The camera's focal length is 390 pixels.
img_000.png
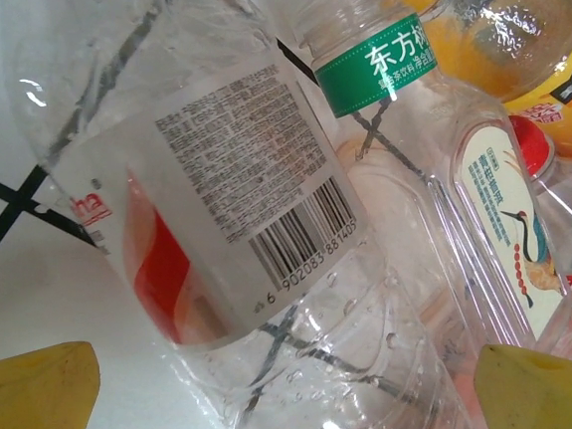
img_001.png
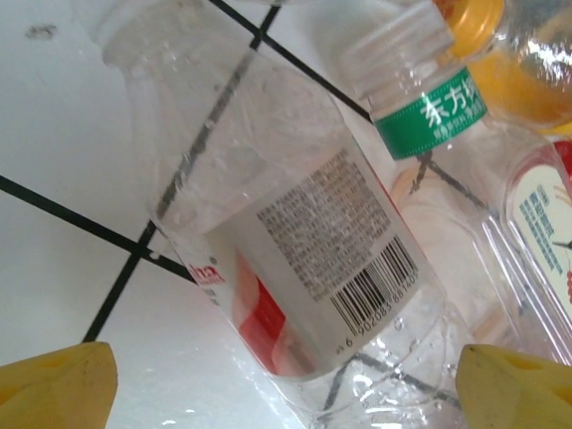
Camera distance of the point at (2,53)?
About 12.5 cm.
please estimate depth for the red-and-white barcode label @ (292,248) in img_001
About 9.6 cm.
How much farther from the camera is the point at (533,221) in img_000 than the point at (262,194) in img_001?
4.9 cm.
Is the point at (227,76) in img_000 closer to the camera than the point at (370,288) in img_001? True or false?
True.
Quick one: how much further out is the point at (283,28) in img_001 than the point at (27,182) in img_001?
About 4.3 cm.
